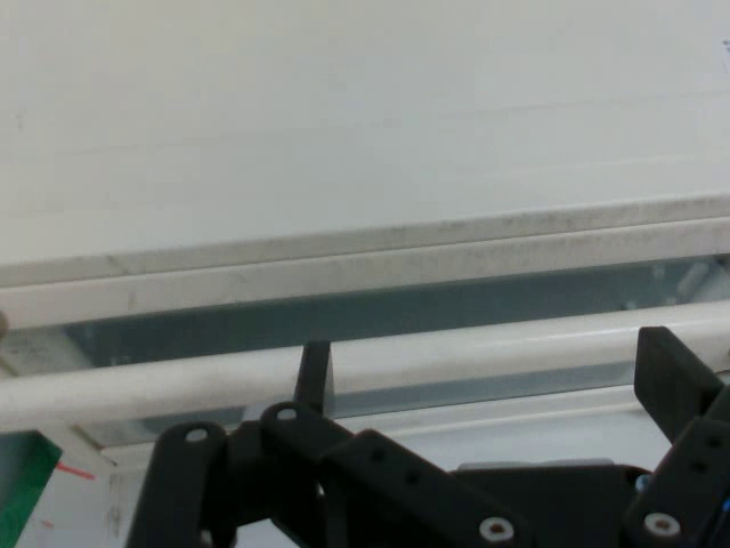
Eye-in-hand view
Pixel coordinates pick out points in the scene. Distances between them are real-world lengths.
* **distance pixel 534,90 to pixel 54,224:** 8.5 inches
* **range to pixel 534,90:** 12.6 inches
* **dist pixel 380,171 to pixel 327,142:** 1.1 inches
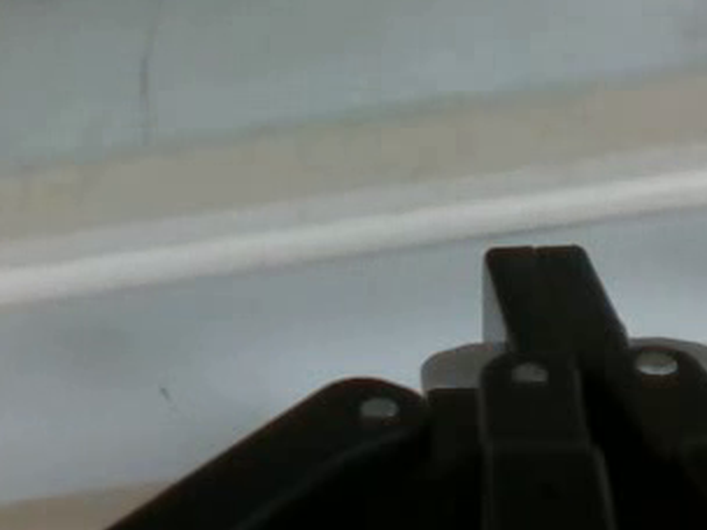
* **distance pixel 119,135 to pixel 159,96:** 0.7 inches
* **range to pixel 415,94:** 16.5 inches
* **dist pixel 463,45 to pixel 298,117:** 2.2 inches
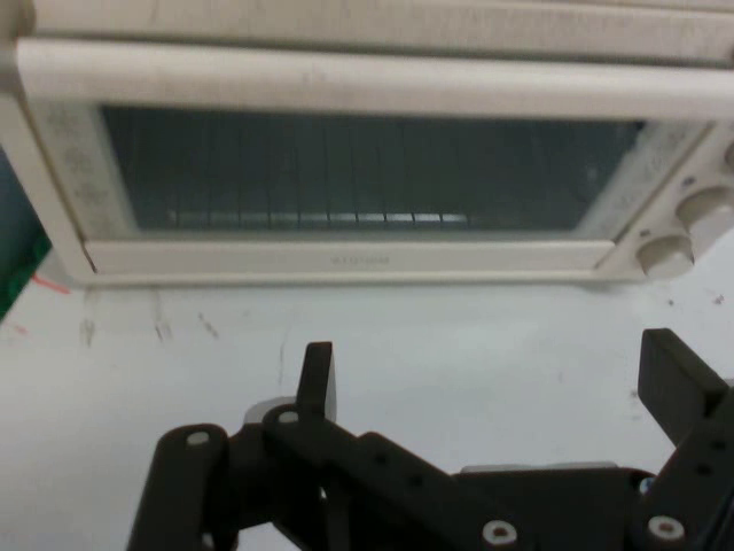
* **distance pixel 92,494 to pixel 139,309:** 5.8 inches
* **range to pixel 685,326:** 24.7 inches
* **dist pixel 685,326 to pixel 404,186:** 11.1 inches
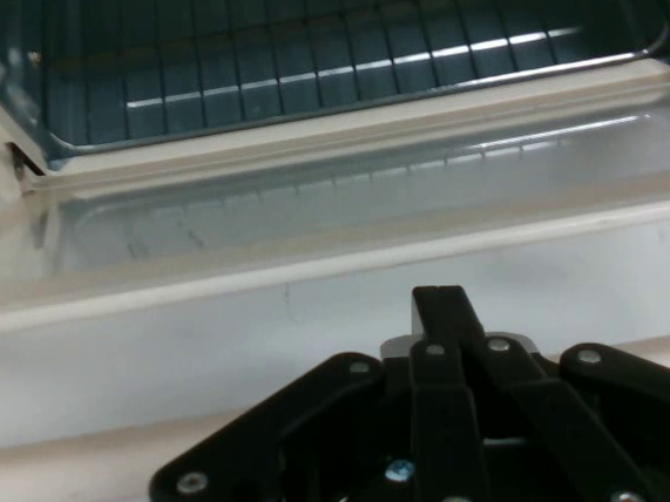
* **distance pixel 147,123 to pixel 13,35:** 3.6 inches
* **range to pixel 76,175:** 17.2 inches
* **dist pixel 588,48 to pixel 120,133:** 12.1 inches
